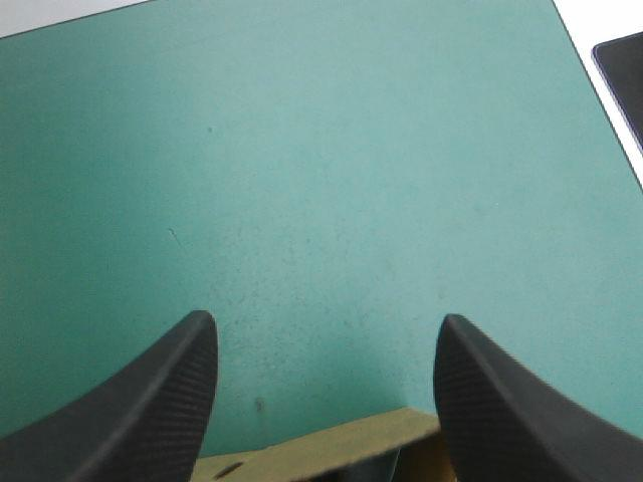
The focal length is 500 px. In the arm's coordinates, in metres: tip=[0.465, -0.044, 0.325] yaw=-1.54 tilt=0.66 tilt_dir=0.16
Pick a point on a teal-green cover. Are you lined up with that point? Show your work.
Teal-green cover: at (332, 175)
Going straight down, the gripper lands at: (350, 360)
Gap right in the picture ≈ -0.015 m
Gap up in the picture ≈ 0.141 m
Picture right, in the arm's axes = (cos(yaw), sin(yaw)) = (cos(-1.54), sin(-1.54)) = (0.031, -1.000)
Picture up, in the arm's axes = (-sin(yaw), cos(yaw)) = (1.000, 0.031)
Move = gap right * picture right + gap up * picture up = -0.015 * (0.031, -1.000) + 0.141 * (1.000, 0.031) = (0.141, 0.019) m
Target = tip + move = (0.465, -0.044) + (0.141, 0.019) = (0.606, -0.025) m
Length of the move = sqrt(0.141^2 + 0.019^2) = 0.142 m
Lined up (within 0.02 m)? 0.142 >= 0.02, so no
